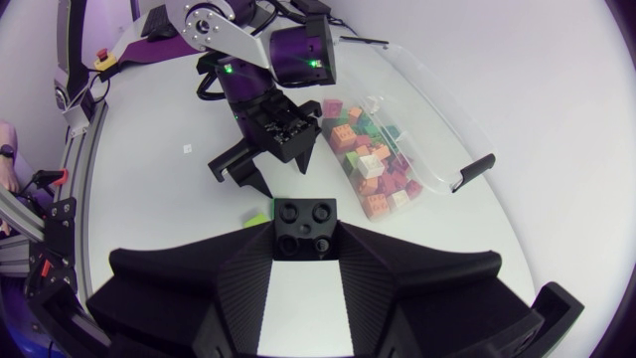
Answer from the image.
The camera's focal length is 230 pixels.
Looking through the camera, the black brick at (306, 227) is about 0.103 m away.
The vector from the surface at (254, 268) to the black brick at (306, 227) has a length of 0.039 m.
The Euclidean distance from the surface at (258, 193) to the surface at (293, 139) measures 0.165 m.
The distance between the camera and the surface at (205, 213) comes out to 0.306 m.
